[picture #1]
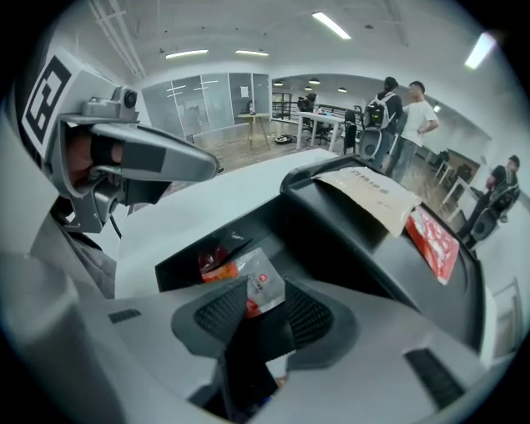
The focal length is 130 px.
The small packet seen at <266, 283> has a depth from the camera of 0.11 m.
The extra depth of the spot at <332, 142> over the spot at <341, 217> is 1.70 m.
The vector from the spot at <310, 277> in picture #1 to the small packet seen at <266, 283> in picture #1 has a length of 0.04 m.
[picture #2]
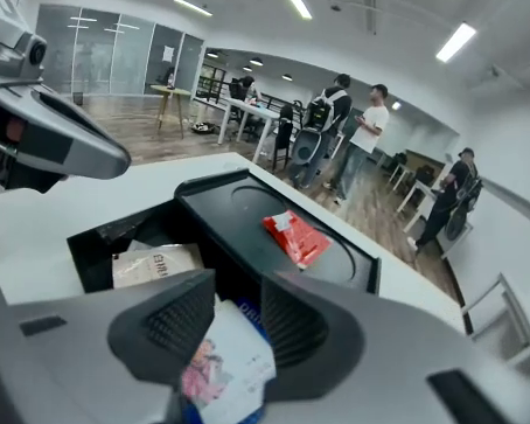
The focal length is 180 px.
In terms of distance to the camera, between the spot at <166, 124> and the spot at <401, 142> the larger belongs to the spot at <401, 142>.
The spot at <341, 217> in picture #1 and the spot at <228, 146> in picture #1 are 3.28 m apart.
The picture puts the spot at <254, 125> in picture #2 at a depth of 3.01 m.
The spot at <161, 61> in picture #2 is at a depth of 3.39 m.
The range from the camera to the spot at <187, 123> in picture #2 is 2.89 m.
